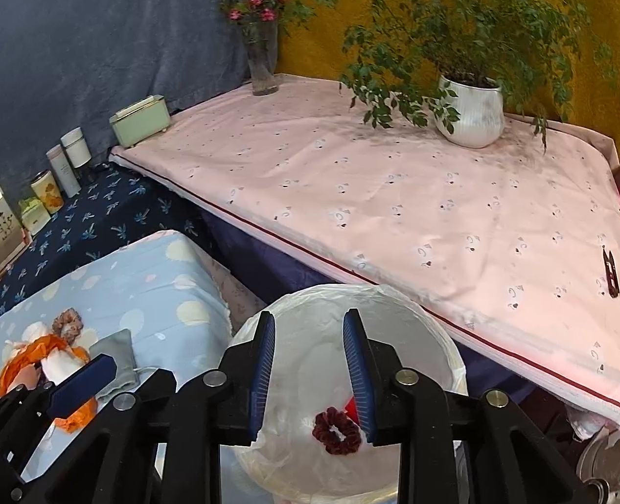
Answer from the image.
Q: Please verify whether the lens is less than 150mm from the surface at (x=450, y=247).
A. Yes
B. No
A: B.
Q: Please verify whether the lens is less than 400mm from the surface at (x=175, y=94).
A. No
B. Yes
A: A.
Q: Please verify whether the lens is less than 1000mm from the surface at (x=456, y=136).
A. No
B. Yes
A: B.
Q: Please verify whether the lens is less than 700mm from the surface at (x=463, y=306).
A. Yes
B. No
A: A.
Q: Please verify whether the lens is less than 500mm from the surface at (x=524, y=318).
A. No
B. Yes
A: B.
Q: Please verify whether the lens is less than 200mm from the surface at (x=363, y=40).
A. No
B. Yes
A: A.
